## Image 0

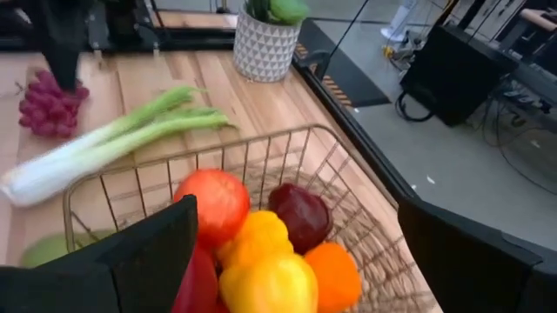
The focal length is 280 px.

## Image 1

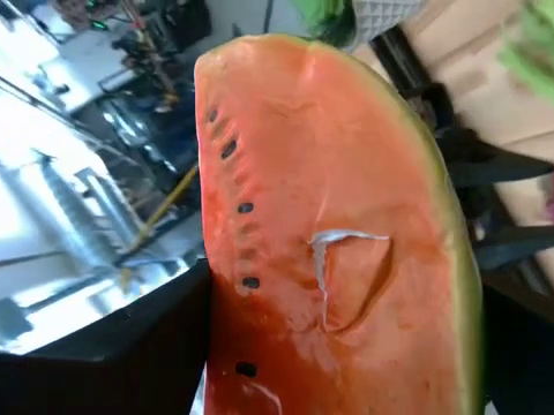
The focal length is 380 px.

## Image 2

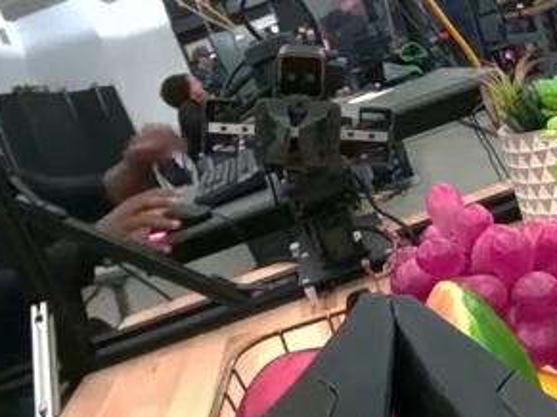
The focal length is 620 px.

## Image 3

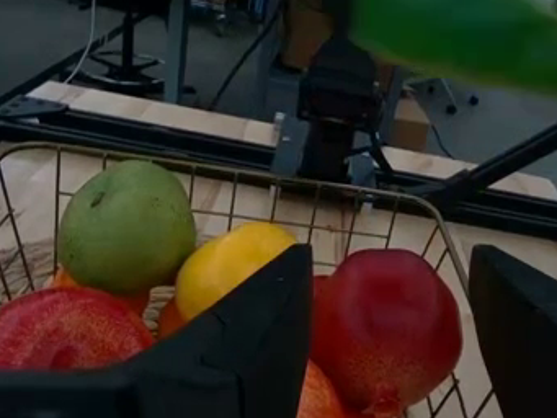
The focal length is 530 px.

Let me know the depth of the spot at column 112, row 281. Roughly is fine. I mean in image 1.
14 ft.
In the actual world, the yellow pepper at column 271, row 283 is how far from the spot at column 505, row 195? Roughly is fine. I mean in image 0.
8 ft.
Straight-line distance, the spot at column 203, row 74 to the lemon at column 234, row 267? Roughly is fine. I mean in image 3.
10 ft.
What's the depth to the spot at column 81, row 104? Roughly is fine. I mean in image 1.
16 ft.
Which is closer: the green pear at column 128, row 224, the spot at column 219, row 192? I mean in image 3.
The green pear at column 128, row 224.
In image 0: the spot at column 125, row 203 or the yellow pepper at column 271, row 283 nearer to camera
The yellow pepper at column 271, row 283.
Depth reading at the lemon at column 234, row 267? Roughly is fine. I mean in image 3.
1 ft.
